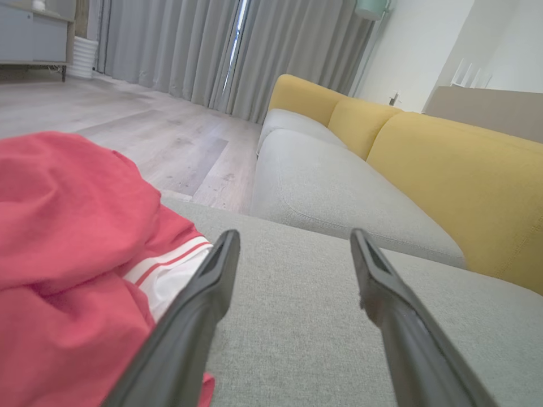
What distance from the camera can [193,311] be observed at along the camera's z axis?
0.070 m

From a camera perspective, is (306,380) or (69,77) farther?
(69,77)

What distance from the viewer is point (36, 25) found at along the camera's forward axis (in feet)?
6.419

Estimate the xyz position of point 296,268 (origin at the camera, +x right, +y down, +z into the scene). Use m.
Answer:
(0.030, 0.078, 0.327)

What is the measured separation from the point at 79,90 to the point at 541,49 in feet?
10.190

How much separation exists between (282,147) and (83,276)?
1.045 metres

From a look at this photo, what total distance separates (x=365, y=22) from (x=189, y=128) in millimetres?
2477

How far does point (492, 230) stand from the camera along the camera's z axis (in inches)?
27.46

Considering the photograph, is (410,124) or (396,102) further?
(396,102)

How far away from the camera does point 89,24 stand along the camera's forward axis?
3027mm

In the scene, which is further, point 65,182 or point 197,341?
point 65,182

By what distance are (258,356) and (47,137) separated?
222 mm

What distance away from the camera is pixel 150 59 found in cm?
331.9

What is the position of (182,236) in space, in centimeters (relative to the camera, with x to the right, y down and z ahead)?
(-8.7, 3.3, 28.1)

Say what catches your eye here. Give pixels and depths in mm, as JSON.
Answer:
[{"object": "garment", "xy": [33, 254], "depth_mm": 138}]

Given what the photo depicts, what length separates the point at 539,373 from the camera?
27.2 centimetres

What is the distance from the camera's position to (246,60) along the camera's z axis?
10.913 ft

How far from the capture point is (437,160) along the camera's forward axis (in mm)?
1013
